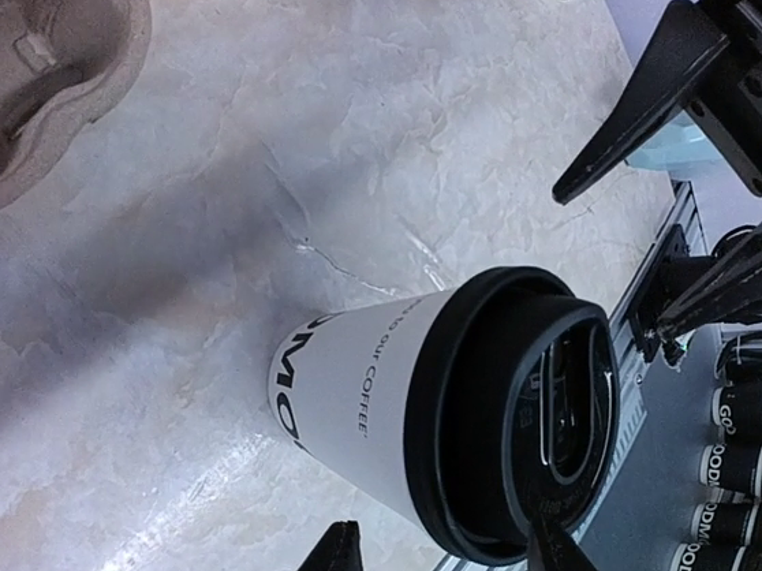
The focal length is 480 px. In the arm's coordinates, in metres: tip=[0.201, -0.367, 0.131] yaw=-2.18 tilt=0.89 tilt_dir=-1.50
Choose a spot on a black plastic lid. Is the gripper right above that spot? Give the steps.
Black plastic lid: pixel (473, 425)
Spot straight below the gripper: (233, 438)
Gap right in the picture ≈ 0.013 m
Gap up in the picture ≈ 0.024 m
Picture right, in the arm's axes = (cos(yaw), sin(yaw)) = (cos(-2.18), sin(-2.18)) = (-0.572, -0.820)
Picture up, in the arm's axes = (-sin(yaw), cos(yaw)) = (0.820, -0.572)
Move = gap right × picture right + gap up × picture up = 0.013 × (-0.572, -0.820) + 0.024 × (0.820, -0.572) = (0.012, -0.024) m
New position = tip + move = (0.201, -0.367) + (0.012, -0.024) = (0.213, -0.391) m
Distance to move = √(0.012² + (-0.024)²) = 0.027 m
Lined up (within 0.02 m)? 0.027 ≥ 0.02, so no
